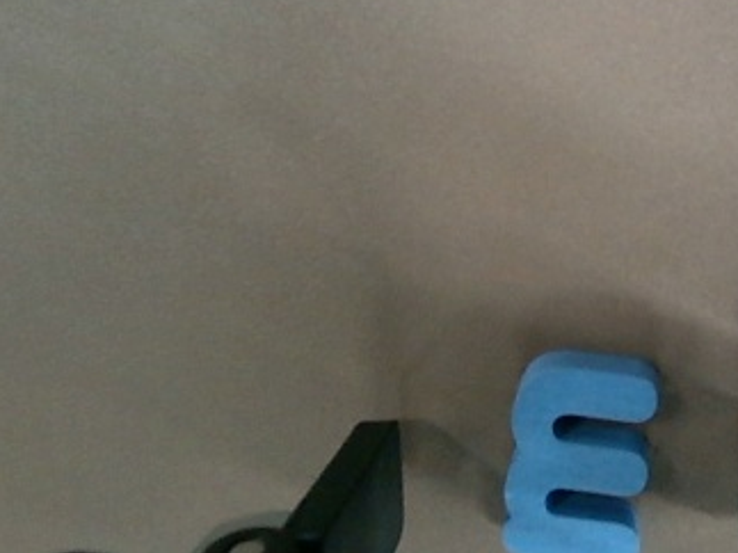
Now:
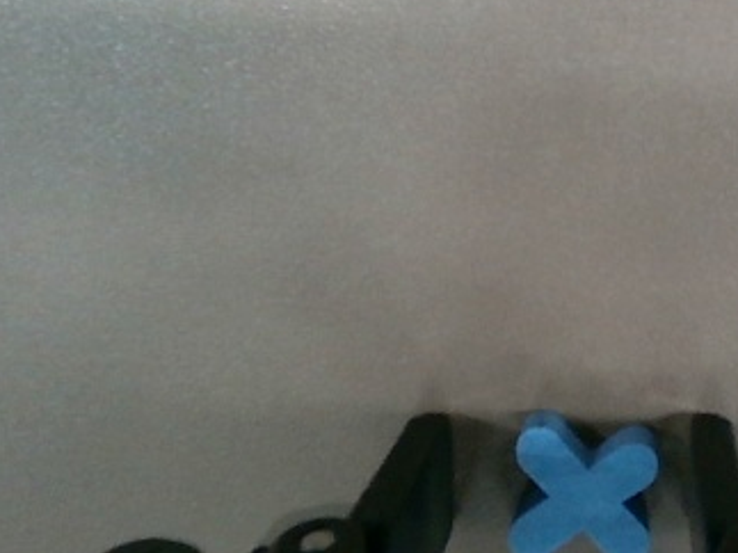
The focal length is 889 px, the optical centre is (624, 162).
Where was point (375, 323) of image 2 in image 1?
[734, 69]
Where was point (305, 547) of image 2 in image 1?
on the gripper
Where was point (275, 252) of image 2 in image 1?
out of view
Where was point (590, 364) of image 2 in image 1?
out of view
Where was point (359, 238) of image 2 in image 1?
out of view
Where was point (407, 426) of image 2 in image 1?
on the gripper
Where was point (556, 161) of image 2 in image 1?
out of view
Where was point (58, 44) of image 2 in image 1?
out of view
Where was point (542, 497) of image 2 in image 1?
out of view
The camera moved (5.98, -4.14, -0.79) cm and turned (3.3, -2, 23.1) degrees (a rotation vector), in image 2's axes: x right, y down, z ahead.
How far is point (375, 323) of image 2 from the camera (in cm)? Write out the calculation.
In image 1: (734, 69)
Lens distortion: small
With the camera's turn undone = (734, 69) rotated by (-3.3, 2, -23.1) degrees = (729, 77)
Disparity in x = 729 - 375 = 354 px
Pixels from centre = 729 - 624 = 105 px
Depth = (focal length * move right - pixels from centre * move ahead) / disparity = (889 * 5.98 - 105 * (-0.79)) / 354 = (5316.22 - (-82.95)) / 354 = 5399.17 / 354 = 15.3 cm
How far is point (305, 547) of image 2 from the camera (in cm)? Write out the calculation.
In image 1: it moves with the camera, so can't triangulate
Estimated depth ~ 11.5 cm
